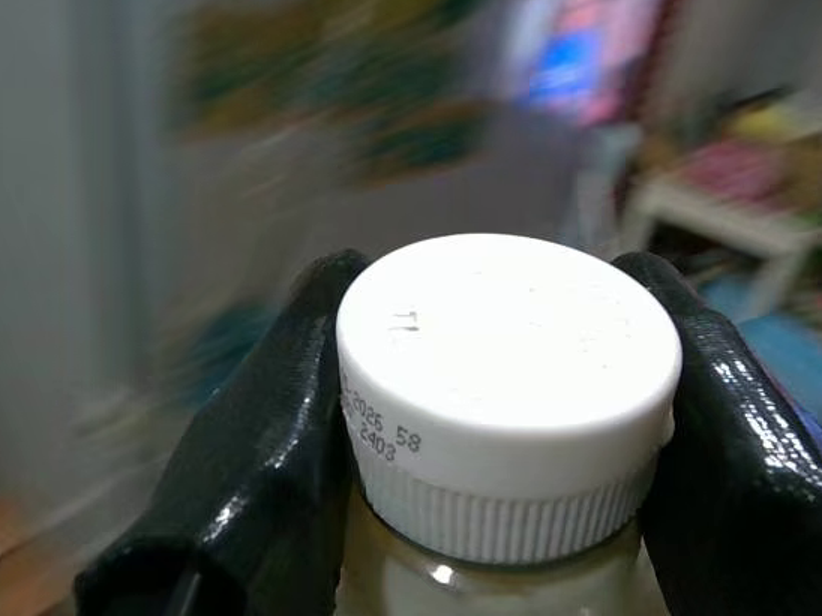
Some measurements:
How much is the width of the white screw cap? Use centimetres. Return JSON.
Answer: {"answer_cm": 3.3}
